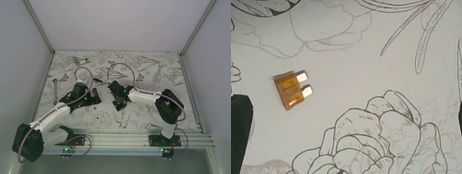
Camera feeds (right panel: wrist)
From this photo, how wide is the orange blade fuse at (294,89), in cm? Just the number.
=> 1.8
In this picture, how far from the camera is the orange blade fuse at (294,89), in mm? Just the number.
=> 209
